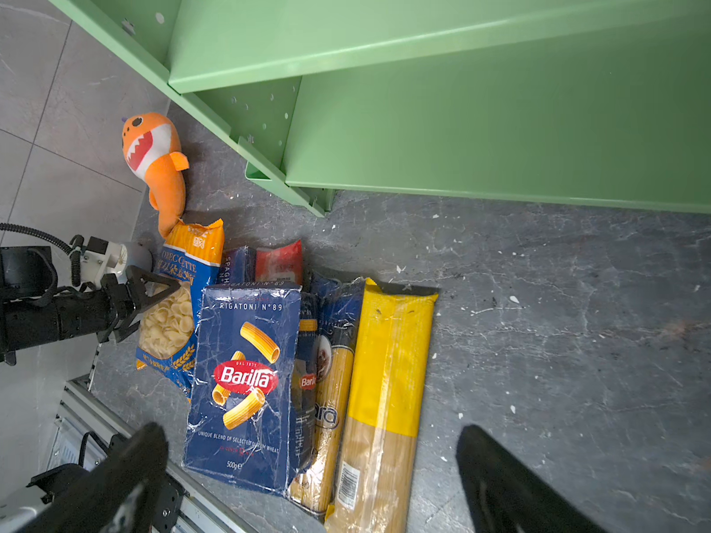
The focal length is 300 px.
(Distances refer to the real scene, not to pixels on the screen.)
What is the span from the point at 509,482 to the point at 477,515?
0.072 ft

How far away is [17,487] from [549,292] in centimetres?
101.3

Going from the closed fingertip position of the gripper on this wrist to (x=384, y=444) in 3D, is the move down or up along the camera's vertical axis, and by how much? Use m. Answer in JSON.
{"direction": "down", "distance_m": 0.133}

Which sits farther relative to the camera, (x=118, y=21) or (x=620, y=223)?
(x=620, y=223)

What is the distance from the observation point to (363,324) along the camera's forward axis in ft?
1.216

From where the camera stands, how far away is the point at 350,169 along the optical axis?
0.299 meters

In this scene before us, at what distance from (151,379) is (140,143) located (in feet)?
1.335

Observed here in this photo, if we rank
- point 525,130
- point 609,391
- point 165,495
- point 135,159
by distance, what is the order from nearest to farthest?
1. point 525,130
2. point 609,391
3. point 165,495
4. point 135,159

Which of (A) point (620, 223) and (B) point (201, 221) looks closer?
(A) point (620, 223)

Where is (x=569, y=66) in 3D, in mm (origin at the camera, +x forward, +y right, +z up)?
(252, 159, 142)

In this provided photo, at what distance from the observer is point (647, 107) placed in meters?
0.232

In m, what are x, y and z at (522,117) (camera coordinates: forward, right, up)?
(0.256, 0.128, 0.110)

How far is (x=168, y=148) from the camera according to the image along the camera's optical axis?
1.682 ft

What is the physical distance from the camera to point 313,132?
12.73 inches

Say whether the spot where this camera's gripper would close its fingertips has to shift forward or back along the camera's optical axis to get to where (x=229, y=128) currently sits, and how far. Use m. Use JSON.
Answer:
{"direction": "forward", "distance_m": 0.144}

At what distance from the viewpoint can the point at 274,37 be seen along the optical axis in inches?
6.04

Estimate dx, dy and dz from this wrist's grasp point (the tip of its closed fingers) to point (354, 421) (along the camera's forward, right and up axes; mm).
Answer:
(256, 11, -118)

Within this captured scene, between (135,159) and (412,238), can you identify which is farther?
(135,159)

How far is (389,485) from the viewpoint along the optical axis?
1.082 ft

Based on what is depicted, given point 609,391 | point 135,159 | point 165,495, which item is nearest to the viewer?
point 609,391

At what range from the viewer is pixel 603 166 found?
23.4cm

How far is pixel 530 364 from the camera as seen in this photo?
0.334 meters

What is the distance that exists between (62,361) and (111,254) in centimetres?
36.3

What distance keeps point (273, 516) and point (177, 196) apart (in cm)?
51.1

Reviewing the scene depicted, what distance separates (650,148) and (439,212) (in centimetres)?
18.6

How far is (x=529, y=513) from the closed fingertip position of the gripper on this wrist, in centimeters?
5.6

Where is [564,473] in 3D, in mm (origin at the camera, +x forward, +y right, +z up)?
(311, 192, -181)
